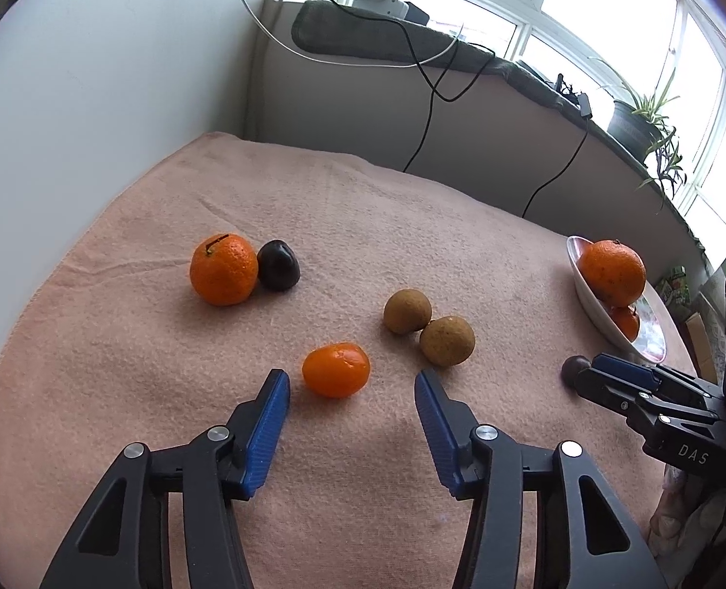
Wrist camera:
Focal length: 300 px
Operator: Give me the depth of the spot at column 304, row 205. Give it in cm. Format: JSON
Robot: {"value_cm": 21.7}
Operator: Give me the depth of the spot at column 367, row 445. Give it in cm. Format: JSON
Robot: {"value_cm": 11.2}
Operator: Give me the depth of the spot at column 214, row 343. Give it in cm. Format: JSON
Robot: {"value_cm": 12.4}
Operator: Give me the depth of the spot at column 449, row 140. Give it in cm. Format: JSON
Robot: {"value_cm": 39.7}
